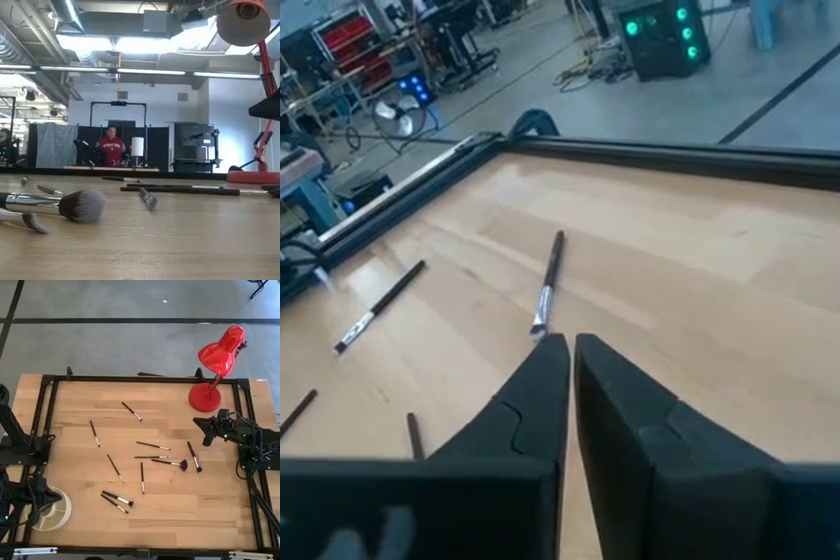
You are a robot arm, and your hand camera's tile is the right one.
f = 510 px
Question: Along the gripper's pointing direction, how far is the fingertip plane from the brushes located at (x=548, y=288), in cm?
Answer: 27.6

